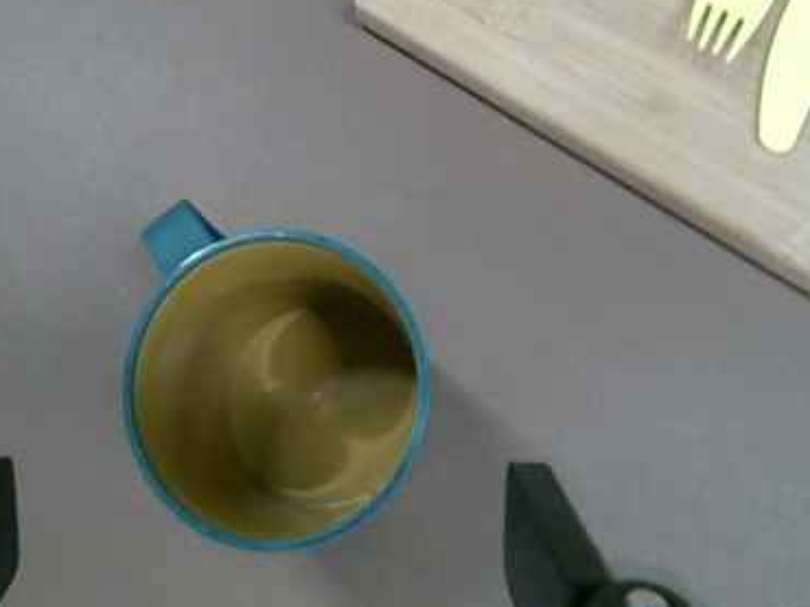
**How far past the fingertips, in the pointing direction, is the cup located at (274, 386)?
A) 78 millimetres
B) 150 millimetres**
B

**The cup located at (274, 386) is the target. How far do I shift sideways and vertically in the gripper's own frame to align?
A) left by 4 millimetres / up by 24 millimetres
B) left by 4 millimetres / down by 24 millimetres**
B

